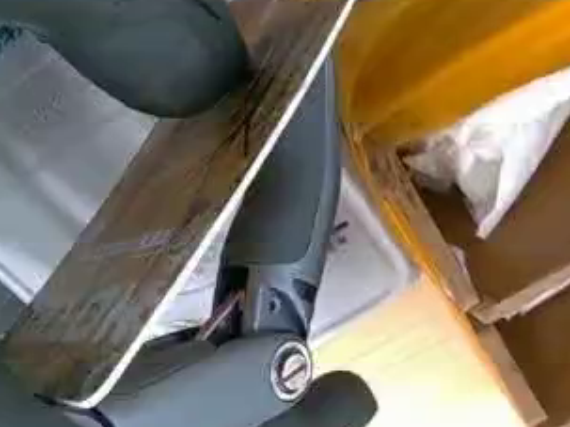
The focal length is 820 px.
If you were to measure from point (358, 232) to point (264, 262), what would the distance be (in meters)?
0.075

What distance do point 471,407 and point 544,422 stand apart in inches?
5.54

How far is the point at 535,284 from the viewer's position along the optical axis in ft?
0.470

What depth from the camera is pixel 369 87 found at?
15.8 cm

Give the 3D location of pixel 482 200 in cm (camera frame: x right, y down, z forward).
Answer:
(3.6, -0.3, 15.4)

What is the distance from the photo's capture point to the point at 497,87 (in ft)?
0.472

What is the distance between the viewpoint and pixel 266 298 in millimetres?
124

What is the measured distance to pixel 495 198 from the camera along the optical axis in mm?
151

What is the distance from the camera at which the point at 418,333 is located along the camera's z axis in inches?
10.33

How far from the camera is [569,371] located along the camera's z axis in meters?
0.156

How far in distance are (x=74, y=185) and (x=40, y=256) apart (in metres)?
0.020

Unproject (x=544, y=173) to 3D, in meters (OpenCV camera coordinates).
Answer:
(0.048, -0.008, 0.156)

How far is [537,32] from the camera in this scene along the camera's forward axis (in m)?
0.142

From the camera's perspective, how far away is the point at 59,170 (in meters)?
0.189

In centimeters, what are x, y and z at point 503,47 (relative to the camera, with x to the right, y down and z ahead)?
(3.7, -2.9, 14.3)
